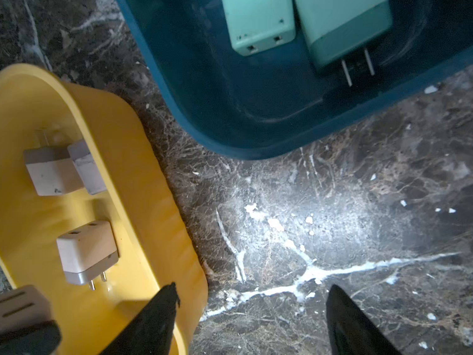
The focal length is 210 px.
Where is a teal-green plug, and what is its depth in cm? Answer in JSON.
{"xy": [257, 0], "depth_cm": 12.1}
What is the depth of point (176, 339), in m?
0.150
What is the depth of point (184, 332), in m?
0.155
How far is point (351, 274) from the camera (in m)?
0.174
